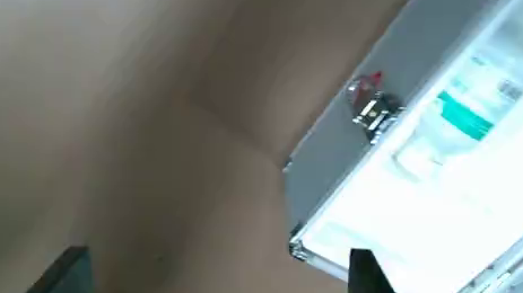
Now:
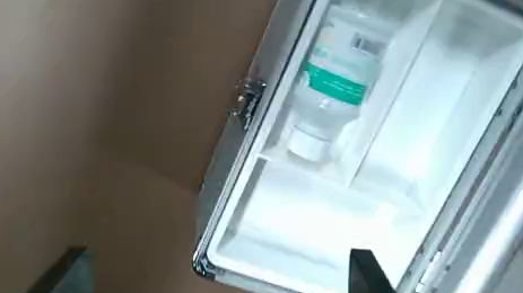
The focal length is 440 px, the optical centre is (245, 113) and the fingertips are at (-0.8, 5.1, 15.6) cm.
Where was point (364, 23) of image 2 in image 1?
[513, 68]
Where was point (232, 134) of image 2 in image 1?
[339, 131]
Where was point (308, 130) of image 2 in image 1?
[424, 151]
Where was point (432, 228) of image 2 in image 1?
[507, 252]
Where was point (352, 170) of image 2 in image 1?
[455, 193]
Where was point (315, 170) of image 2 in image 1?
[422, 187]
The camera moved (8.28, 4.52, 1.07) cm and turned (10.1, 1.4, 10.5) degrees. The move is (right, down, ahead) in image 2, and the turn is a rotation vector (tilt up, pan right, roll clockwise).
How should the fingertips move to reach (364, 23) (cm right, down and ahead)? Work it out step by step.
Same point in image 1: (513, 68)
Lens distortion: small
Corrected for the turn = (513, 68) rotated by (-10.1, -1.4, -10.5) degrees = (490, 99)
Disparity in x = 490 - 364 = 126 px
Pixels from centre = 490 - 245 = 245 px
Depth = (focal length * move right - pixels from centre * move ahead) / disparity = (440 * 8.28 - 245 * 1.07) / 126 = (3643.2 - 262.15) / 126 = 3381.05 / 126 = 26.8 cm
Right of the camera = (x - centre x) * depth / focal length = (364 - 245) * 26.8 / 440 = 7.2 cm
Down from the camera = (y - centre y) * depth / focal length = (23 - 113) * 26.8 / 440 = -5.5 cm
Offset = (right, down, depth) - fingertips = (7.2, -5.5, 26.8) - (-0.8, 5.1, 15.6) = (8.0, -10.6, 11.2) cm
Between the fingers? no
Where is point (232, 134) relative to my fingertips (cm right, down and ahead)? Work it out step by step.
Same point in image 1: (339, 131)
Lens distortion: small
Corrected for the turn = (339, 131) rotated by (-10.1, -1.4, -10.5) degrees = (338, 192)
Disparity in x = 338 - 232 = 106 px
Pixels from centre = 338 - 245 = 93 px
Depth = (focal length * move right - pixels from centre * move ahead) / disparity = (440 * 8.28 - 93 * 1.07) / 106 = (3643.2 - 99.51) / 106 = 3543.69 / 106 = 33.4 cm
Right of the camera = (x - centre x) * depth / focal length = (232 - 245) * 33.4 / 440 = -1.0 cm
Down from the camera = (y - centre y) * depth / focal length = (134 - 113) * 33.4 / 440 = 1.6 cm
Offset = (right, down, depth) - fingertips = (-1.0, 1.6, 33.4) - (-0.8, 5.1, 15.6) = (-0.2, -3.5, 17.8) cm
Between the fingers? no
